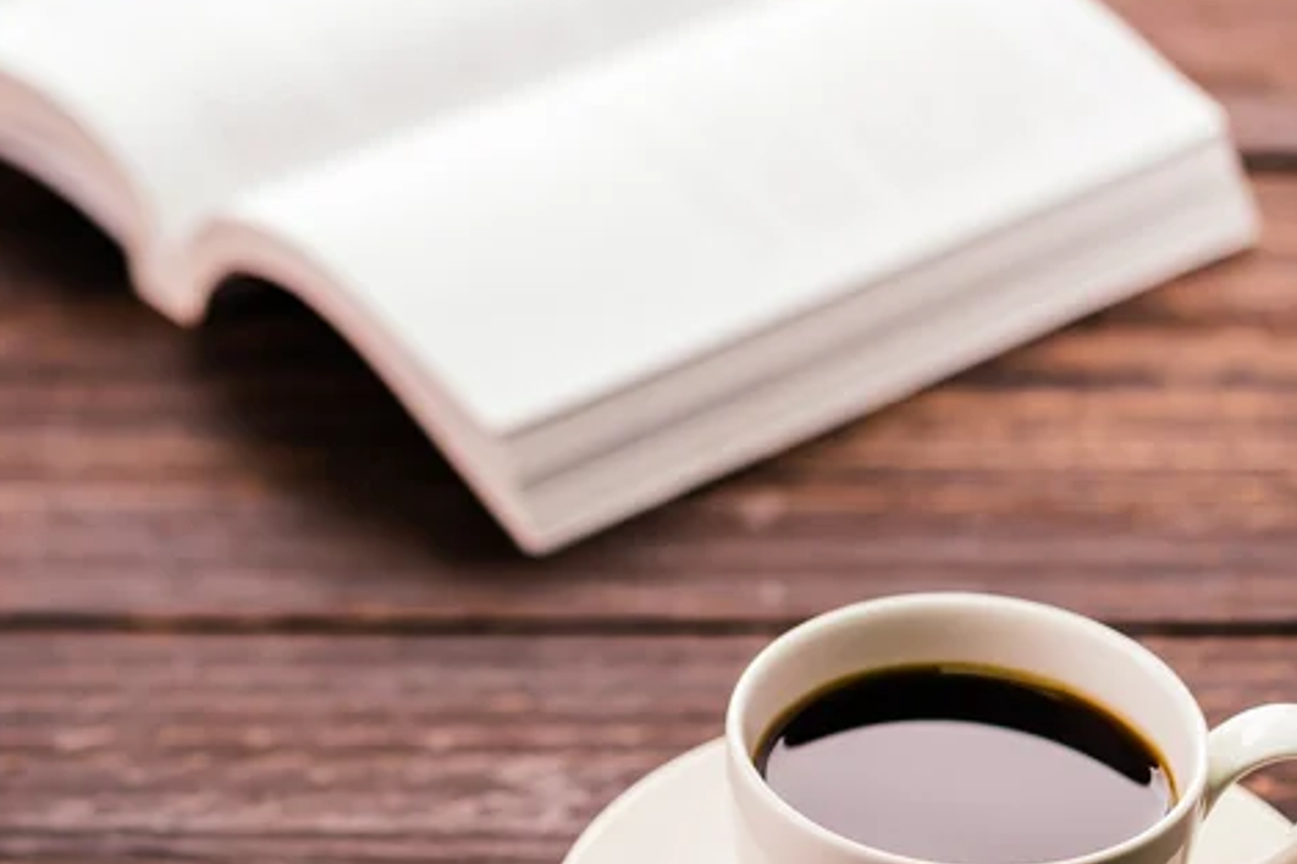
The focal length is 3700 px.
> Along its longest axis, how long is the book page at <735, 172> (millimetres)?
It's about 201 mm long.
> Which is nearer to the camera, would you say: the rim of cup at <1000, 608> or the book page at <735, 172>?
The rim of cup is nearer the lens.
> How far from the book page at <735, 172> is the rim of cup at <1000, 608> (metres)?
It's about 0.243 m.
